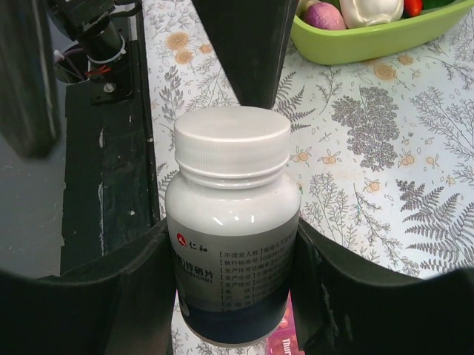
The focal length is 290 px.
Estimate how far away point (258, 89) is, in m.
0.13
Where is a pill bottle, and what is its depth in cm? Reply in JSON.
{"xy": [232, 201], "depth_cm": 9.1}
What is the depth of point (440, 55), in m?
0.42
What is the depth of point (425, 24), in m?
0.36
